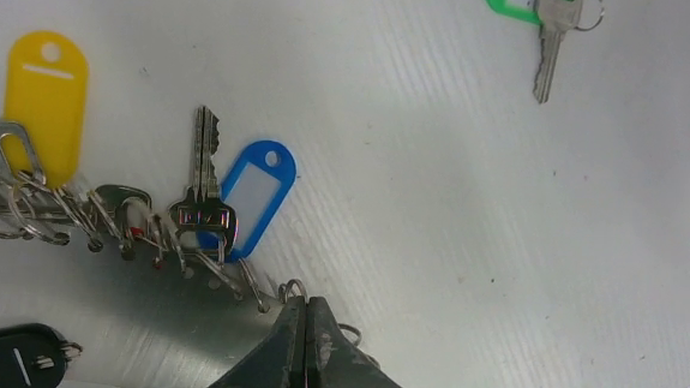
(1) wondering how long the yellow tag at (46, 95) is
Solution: 4.0 centimetres
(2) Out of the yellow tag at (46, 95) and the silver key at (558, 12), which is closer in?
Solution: the yellow tag
